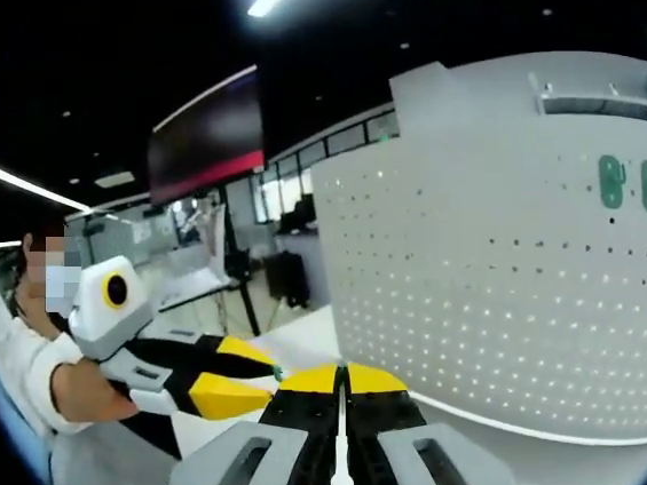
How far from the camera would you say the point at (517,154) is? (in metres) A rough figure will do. Depth: 0.15 m.
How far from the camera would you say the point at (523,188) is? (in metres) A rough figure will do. Depth: 0.15 m.
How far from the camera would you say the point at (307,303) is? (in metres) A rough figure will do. Depth: 2.73 m.
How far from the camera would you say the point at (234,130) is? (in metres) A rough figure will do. Depth: 0.62 m.
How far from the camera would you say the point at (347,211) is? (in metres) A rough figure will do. Depth: 0.34 m.
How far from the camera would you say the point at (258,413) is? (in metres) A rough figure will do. Depth: 0.32 m.
